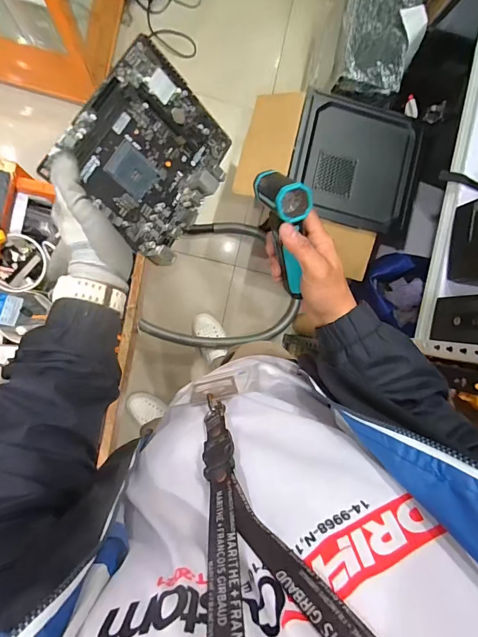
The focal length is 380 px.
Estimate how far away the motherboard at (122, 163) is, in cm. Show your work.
Edge pixels: (149, 37), (41, 176)
Physical span ≈ 22.1 cm
Span in pixels = √((149 - 41)² + (176 - 37)²) = 176 px
Distance from the camera = focal length · physical span / span in pixels = 380 · 22.1 / 176 = 47.7 cm
